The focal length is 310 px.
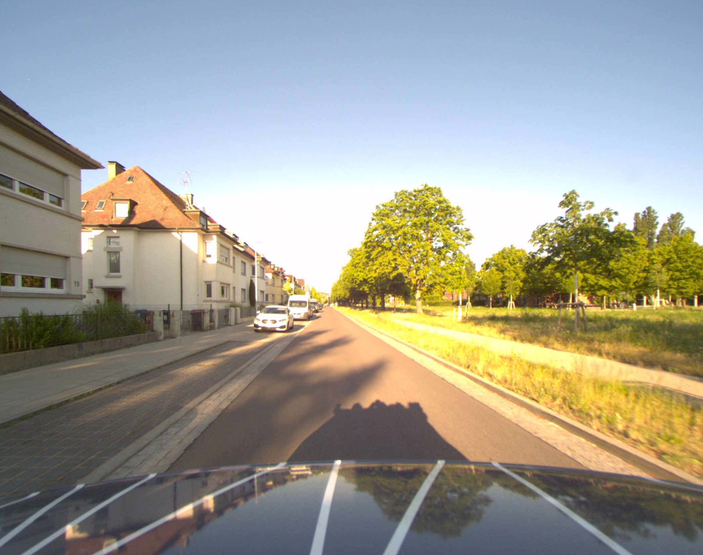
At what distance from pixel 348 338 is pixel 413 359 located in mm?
5124

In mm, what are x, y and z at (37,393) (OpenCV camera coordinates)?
(-5643, 2071, 5073)

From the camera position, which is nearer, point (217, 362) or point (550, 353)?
point (217, 362)

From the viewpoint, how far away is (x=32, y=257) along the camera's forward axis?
9779 mm

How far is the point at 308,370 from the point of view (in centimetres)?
751

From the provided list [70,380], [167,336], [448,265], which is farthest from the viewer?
[448,265]

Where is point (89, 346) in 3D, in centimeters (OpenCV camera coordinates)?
(-749, 196, 828)

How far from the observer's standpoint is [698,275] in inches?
1501

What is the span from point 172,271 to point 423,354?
19.7 metres

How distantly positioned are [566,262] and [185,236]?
22554 mm

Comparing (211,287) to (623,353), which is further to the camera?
(211,287)

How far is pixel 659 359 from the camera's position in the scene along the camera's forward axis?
7241 mm

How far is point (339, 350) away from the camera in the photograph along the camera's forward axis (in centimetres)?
1052

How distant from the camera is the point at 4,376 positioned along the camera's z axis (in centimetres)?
575

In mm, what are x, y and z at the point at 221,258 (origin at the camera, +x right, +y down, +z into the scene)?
(-10643, -1470, 24804)

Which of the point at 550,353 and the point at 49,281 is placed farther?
the point at 49,281

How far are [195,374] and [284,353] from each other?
11.2 feet

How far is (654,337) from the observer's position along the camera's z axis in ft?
31.0

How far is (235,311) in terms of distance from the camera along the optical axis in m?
20.8

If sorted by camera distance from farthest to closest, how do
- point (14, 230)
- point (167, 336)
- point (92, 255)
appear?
point (92, 255) > point (167, 336) > point (14, 230)

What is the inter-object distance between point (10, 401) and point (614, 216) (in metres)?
15.9

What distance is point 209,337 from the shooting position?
14.2 meters

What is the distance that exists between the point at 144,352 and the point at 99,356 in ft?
4.39
